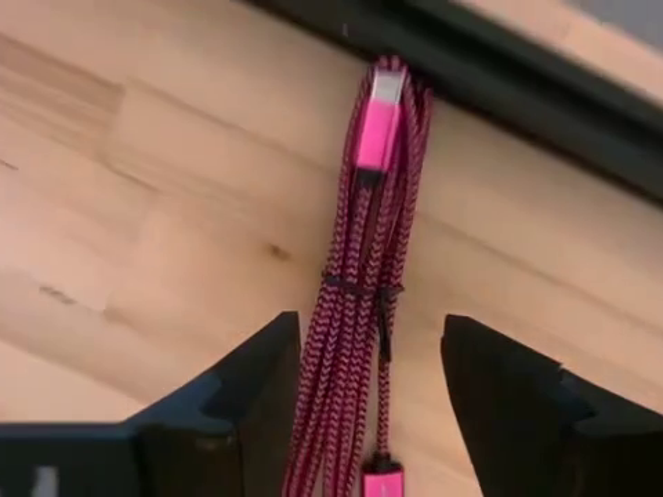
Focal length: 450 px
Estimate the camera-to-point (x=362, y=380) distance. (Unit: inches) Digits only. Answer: 6.2
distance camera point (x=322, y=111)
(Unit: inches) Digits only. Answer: 5.8
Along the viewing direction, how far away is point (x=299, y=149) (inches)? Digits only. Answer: 5.9
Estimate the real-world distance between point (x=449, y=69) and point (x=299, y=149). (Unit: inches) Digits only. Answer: 2.2
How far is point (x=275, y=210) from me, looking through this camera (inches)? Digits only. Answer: 6.0
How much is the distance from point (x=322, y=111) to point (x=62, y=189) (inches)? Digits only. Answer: 3.5
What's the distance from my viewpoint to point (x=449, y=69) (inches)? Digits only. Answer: 5.8
